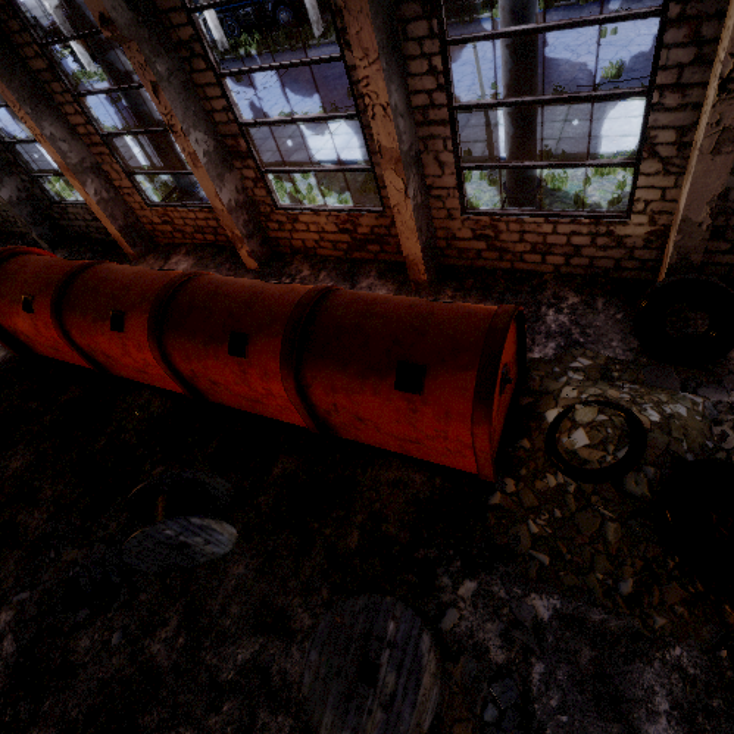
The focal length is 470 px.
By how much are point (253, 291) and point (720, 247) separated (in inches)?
302

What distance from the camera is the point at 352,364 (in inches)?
264

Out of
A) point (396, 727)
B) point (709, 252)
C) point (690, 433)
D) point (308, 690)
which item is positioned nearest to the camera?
point (396, 727)

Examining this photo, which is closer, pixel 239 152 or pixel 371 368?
pixel 371 368

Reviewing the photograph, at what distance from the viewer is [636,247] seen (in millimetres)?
8154

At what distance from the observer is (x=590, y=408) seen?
6802 millimetres

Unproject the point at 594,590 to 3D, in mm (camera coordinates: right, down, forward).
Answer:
(2798, 2720, 6006)

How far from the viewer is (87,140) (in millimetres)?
11584

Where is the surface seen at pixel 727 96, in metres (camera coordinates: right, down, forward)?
(4.17, -3.15, 5.30)

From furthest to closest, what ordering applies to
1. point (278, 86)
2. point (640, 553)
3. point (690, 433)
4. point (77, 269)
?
point (278, 86), point (77, 269), point (690, 433), point (640, 553)

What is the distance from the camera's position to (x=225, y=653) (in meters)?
6.62

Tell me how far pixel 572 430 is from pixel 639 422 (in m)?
0.83

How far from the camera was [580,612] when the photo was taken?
234 inches

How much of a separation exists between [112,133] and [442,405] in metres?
10.6

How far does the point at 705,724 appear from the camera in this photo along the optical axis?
5.11 meters

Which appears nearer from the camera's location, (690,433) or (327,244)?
(690,433)

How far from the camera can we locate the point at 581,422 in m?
6.75

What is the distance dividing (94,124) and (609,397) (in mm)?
12706

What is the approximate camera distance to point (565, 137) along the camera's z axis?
506 inches

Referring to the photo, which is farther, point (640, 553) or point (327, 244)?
point (327, 244)

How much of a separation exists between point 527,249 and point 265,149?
1265 cm

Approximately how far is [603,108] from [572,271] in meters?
7.78

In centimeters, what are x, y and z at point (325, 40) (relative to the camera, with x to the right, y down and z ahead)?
(-221, -1749, 2402)
